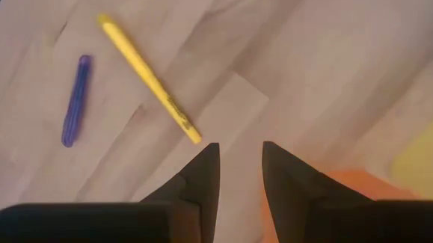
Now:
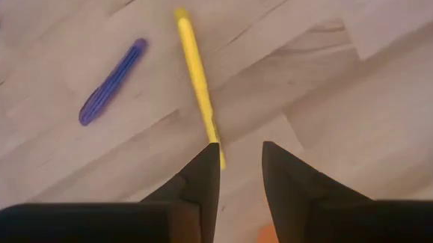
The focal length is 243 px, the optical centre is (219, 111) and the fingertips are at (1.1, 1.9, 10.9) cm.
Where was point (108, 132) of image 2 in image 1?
[91, 145]
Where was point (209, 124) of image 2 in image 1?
[168, 106]
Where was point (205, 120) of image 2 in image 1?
[164, 104]
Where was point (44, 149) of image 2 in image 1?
[48, 179]
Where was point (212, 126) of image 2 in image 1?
[172, 107]
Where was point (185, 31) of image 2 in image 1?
[113, 32]
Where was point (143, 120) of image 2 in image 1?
[116, 124]
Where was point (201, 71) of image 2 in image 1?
[143, 62]
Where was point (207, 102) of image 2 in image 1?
[159, 87]
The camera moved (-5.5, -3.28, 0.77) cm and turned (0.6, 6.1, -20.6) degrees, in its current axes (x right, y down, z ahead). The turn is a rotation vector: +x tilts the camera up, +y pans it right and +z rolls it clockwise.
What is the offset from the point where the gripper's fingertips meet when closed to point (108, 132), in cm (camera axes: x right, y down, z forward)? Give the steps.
In image 1: (91, 145)
Lens distortion: small
With the camera's turn undone = (91, 145) rotated by (-0.6, -6.1, 20.6) degrees = (52, 95)
Shift in x = 52 - 108 = -56 px
Pixels from centre = 52 - 219 = -167 px
Depth = (focal length * move right - pixels from centre * move ahead) / shift = (243 * (-5.5) - (-167) * 0.77) / (-56) = (-1336.5 - (-128.59)) / (-56) = -1207.91 / (-56) = 21.6 cm
Right of the camera = (x - centre x) * depth / focal length = (108 - 219) * 21.6 / 243 = -9.9 cm
Down from the camera = (y - centre y) * depth / focal length = (132 - 111) * 21.6 / 243 = 1.9 cm
From the fingertips = (right, down, depth) - fingertips = (-9.9, 1.9, 21.6) - (1.1, 1.9, 10.9) = (-11.0, 0.0, 10.7) cm
Is that point where the fingertips would close? no
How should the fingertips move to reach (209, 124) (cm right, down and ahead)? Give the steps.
In image 1: (168, 106)
Lens distortion: small
With the camera's turn undone = (168, 106) rotated by (-0.6, -6.1, 20.6) degrees = (146, 86)
Shift in x = 146 - 209 = -63 px
Pixels from centre = 146 - 219 = -73 px
Depth = (focal length * move right - pixels from centre * move ahead) / shift = (243 * (-5.5) - (-73) * 0.77) / (-63) = (-1336.5 - (-56.21)) / (-63) = -1280.29 / (-63) = 20.3 cm
Right of the camera = (x - centre x) * depth / focal length = (209 - 219) * 20.3 / 243 = -0.8 cm
Down from the camera = (y - centre y) * depth / focal length = (124 - 111) * 20.3 / 243 = 1.1 cm
From the fingertips = (right, down, depth) - fingertips = (-0.8, 1.1, 20.3) - (1.1, 1.9, 10.9) = (-1.9, -0.8, 9.4) cm
Is that point where the fingertips would close? no
